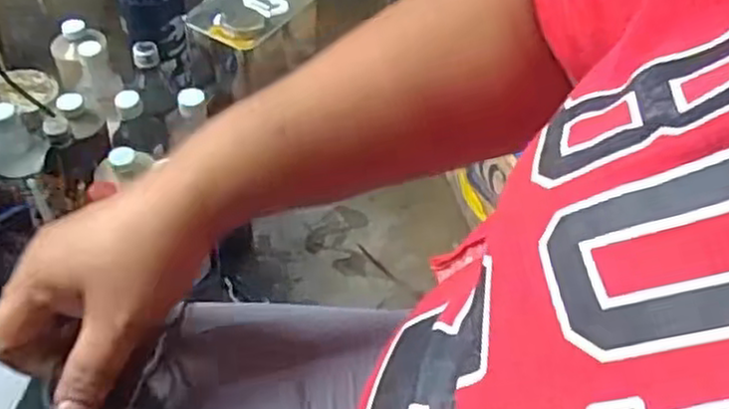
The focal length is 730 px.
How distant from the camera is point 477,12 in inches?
13.25

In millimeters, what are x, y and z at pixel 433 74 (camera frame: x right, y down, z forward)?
(31, -60, 334)

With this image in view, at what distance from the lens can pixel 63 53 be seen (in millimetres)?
955

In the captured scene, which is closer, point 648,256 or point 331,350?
point 648,256

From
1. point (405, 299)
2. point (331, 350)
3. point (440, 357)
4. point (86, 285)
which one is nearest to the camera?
point (440, 357)

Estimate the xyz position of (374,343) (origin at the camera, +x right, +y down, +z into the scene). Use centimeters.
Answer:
(0.5, 7.1, 37.5)

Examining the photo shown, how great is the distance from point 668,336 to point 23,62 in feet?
3.78

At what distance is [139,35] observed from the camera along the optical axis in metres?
0.93

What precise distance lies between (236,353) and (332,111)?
134mm

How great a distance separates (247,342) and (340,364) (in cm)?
5.0

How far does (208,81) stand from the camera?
0.98m

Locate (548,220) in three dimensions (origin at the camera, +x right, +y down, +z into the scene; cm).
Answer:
(5.0, 0.4, 20.0)

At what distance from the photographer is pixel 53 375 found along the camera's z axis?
1.077ft

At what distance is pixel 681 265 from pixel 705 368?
0.077ft

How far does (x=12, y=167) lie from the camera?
848mm

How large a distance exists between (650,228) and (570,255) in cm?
2.2

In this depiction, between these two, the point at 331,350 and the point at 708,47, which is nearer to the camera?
the point at 708,47

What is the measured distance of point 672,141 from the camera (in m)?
0.18

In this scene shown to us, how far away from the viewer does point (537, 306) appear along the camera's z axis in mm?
194

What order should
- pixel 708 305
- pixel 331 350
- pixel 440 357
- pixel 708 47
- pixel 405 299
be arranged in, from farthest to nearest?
pixel 405 299, pixel 331 350, pixel 440 357, pixel 708 47, pixel 708 305

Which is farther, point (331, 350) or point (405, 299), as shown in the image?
point (405, 299)

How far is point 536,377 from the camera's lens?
188 mm

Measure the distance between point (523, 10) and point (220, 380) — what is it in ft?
0.75
